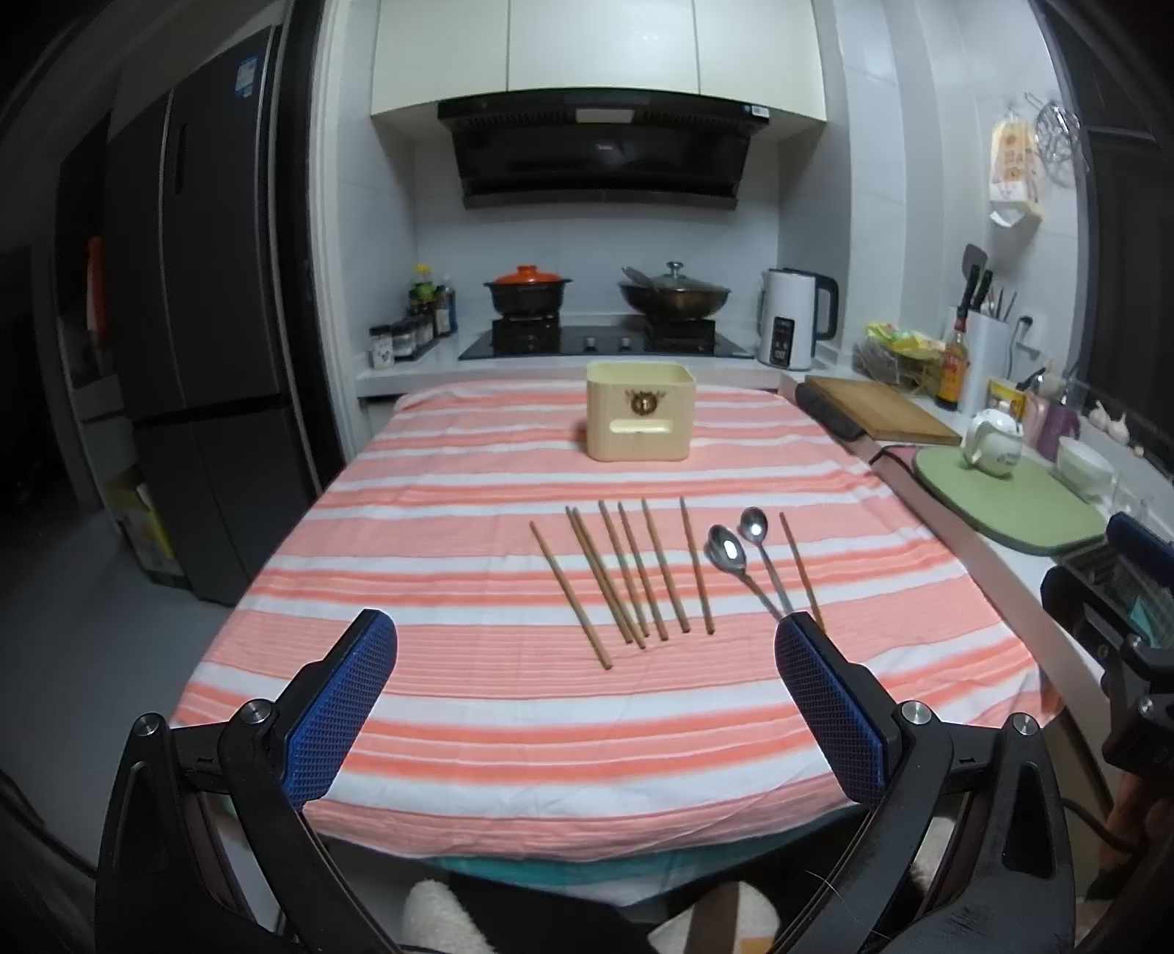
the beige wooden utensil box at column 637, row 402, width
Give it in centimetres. 15.6
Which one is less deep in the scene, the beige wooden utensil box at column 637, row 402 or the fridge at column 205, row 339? beige wooden utensil box
